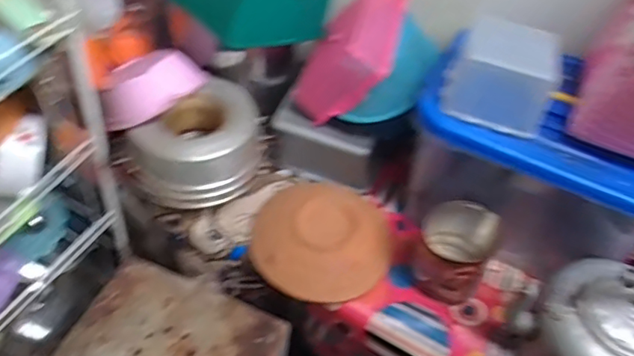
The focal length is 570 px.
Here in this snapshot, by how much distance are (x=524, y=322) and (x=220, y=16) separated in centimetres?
82.3

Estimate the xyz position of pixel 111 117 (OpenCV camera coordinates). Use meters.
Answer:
(-0.405, -0.120, 1.129)

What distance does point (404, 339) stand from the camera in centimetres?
112.8

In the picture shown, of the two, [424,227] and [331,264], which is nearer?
[331,264]

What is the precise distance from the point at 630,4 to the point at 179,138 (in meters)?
0.867

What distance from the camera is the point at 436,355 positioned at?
1124 mm

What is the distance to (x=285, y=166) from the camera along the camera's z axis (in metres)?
1.356

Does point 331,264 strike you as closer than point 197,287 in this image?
Yes

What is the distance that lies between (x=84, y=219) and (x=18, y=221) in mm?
339

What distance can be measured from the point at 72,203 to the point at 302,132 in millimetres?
584

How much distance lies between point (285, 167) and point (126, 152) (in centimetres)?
36.9

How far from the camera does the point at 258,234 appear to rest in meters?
1.184

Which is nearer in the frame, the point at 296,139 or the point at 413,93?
the point at 413,93

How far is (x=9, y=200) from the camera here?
1.038m

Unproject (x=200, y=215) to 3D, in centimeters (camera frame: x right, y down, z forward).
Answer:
(-24.7, 7.9, 121.5)

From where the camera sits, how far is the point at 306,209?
116.0 cm

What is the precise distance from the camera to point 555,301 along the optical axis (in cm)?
98.7

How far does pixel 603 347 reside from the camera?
0.930m

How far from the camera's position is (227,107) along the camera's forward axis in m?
1.207

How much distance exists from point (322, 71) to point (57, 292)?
98.5 cm

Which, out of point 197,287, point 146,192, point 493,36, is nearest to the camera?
point 493,36

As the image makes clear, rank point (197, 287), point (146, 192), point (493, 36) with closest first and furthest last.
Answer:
point (493, 36), point (146, 192), point (197, 287)

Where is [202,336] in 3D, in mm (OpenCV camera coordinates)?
(-255, 353, 1271)
